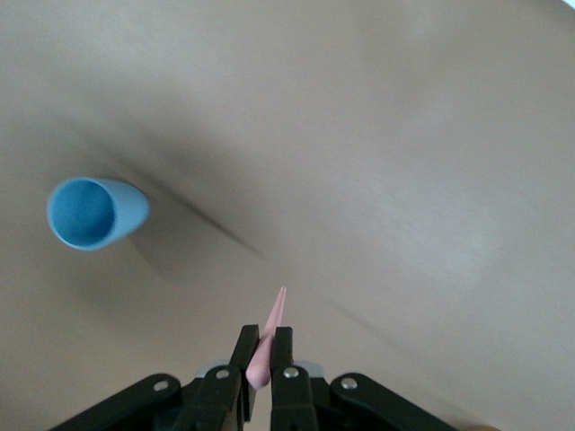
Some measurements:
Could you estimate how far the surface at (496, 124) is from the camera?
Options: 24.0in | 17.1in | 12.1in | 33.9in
17.1in

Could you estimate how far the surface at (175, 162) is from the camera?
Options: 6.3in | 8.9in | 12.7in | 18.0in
18.0in

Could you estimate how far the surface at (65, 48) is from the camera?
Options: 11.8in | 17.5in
17.5in

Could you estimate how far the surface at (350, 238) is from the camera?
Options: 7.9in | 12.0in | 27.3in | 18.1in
18.1in

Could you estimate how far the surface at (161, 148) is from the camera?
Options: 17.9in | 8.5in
17.9in

